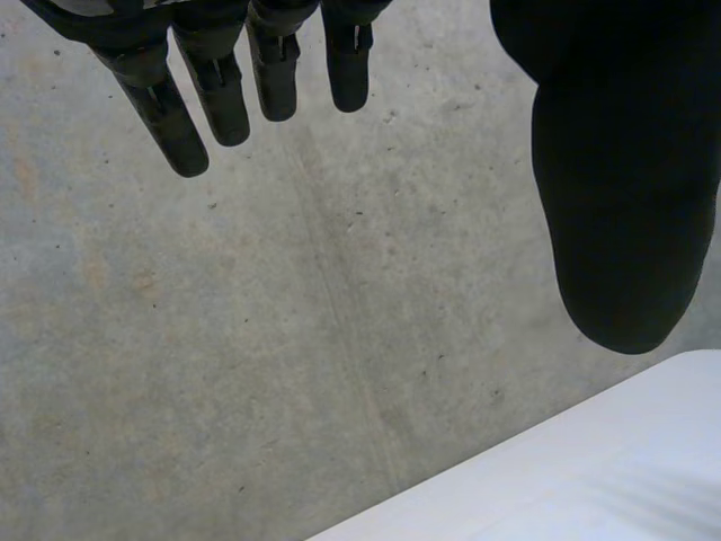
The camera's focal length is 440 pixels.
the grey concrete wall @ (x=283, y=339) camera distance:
64.0 cm.
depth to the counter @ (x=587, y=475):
54.3 cm.
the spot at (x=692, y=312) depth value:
88.4 cm.
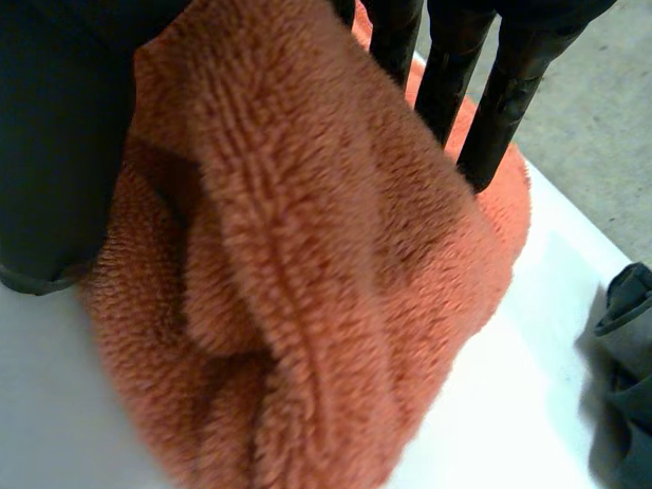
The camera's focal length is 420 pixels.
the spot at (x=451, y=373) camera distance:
15.2 cm.
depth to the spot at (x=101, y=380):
8.4 cm.
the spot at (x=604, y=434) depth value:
18.5 cm.
